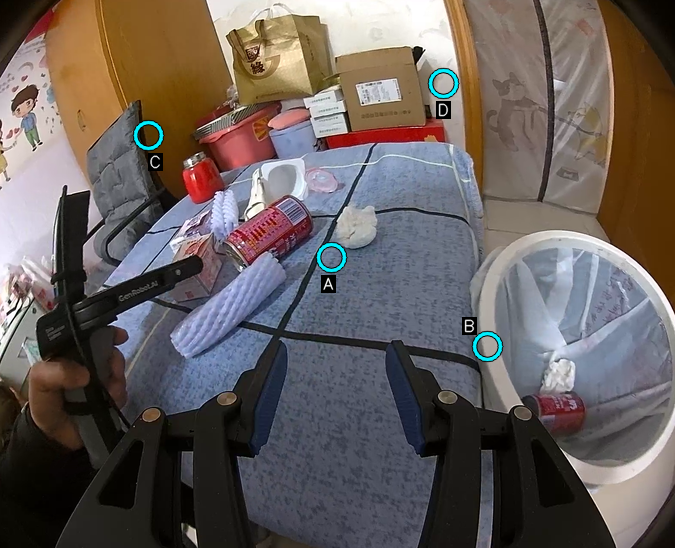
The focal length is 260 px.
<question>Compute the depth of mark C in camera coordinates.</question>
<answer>Approximately 624 millimetres.</answer>
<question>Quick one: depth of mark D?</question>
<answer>Approximately 681 millimetres.</answer>
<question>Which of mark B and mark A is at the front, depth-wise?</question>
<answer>Mark B.</answer>
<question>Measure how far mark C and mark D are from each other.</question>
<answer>Approximately 1021 millimetres.</answer>
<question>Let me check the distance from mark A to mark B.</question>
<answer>Approximately 159 millimetres.</answer>
